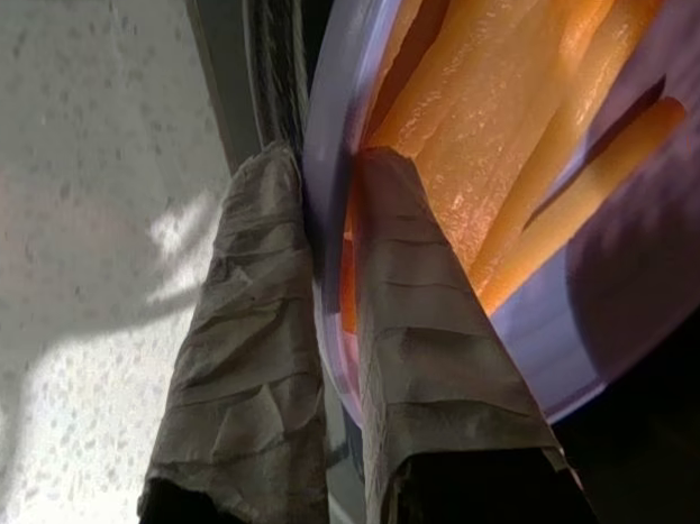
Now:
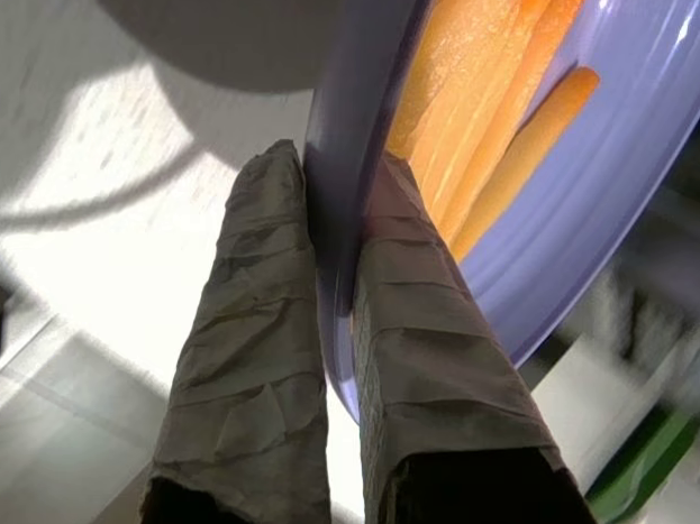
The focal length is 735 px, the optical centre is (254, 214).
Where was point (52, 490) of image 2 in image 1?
out of view
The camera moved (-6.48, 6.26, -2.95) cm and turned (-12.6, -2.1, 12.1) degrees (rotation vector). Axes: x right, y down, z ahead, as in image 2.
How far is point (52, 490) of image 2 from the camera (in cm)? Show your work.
In image 1: out of view, so can't triangulate
Depth by eye ~ 161.0 cm
